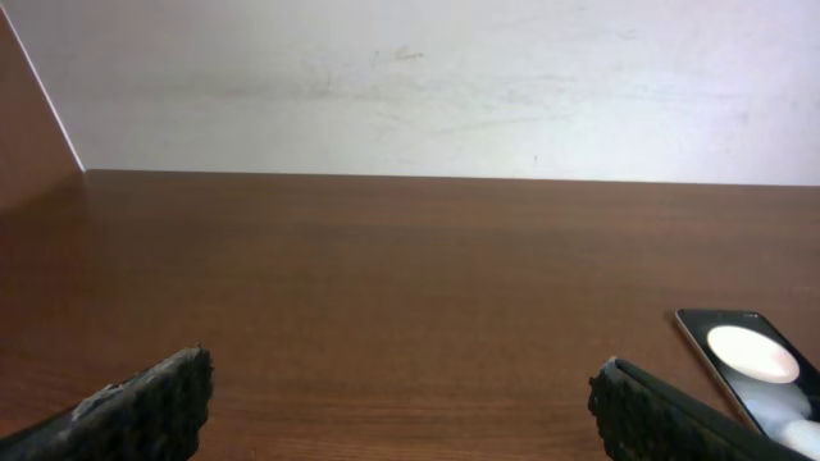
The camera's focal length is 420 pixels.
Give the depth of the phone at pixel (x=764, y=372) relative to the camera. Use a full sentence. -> The distance from the camera to the phone at pixel (x=764, y=372) comes out to 296 millimetres.
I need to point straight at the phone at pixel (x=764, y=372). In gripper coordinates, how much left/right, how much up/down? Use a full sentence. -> Aligning the claw with the phone at pixel (x=764, y=372) in the tool frame takes 255 millimetres to the right and 149 millimetres down.
